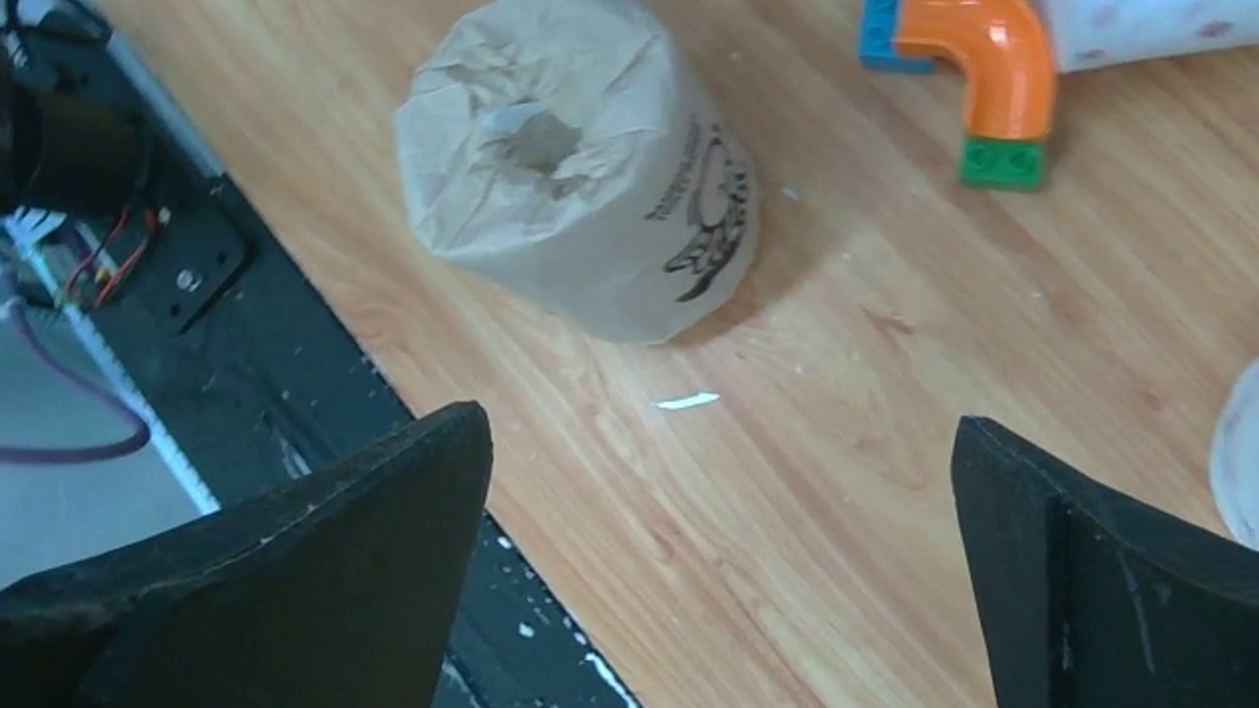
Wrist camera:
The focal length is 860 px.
**Would you say the tan paper-wrapped roll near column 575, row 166 is narrower than 300mm? (yes/no)**
Yes

**When the orange curved brick near column 967, row 20 is moved to the tan paper-wrapped roll, does it go right or left in the photo?**
Left

**Considering only the image's vertical axis, to reach the tan paper-wrapped roll, which way does the orange curved brick near column 967, row 20 need to move?**
Down

